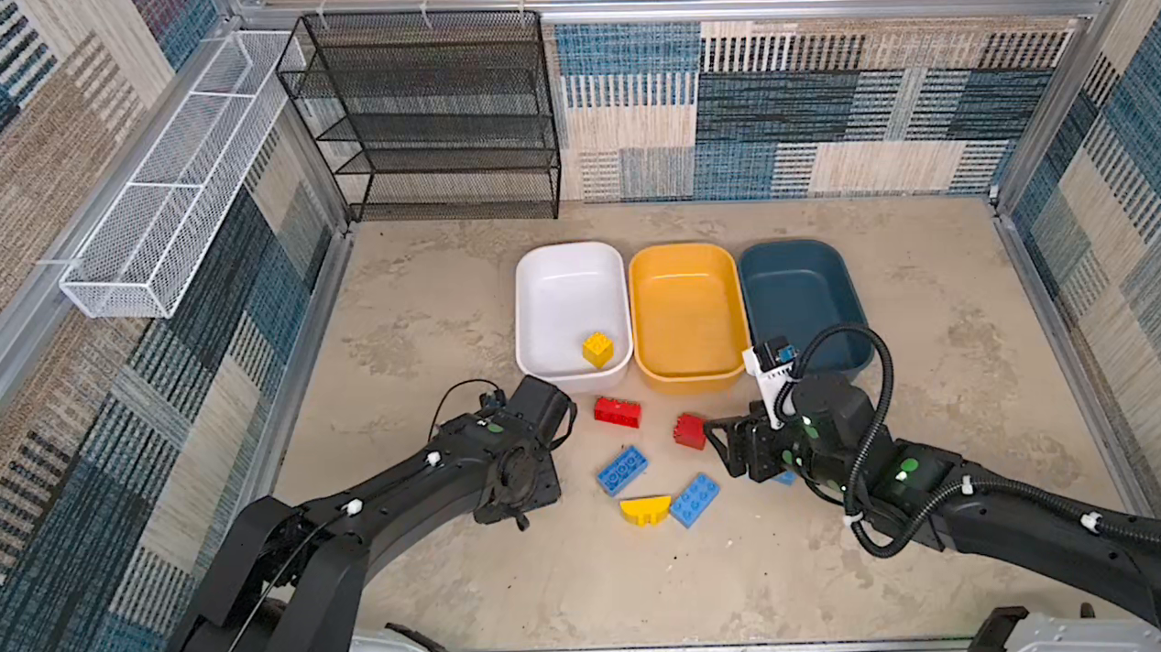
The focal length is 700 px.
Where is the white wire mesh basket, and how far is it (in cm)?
(244, 87), 91.2 cm
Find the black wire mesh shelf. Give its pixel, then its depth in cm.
(415, 114), 112.2 cm
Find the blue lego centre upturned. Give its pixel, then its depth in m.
(625, 468), 0.908 m
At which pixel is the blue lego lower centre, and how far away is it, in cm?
(699, 494), 88.7 cm
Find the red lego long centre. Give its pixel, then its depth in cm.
(606, 409), 95.4 cm
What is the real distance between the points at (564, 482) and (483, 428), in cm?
28.5
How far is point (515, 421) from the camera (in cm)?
72.1
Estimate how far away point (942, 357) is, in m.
1.04
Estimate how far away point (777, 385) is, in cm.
74.3
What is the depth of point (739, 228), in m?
1.20
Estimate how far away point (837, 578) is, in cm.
83.8
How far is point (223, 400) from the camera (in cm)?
92.2
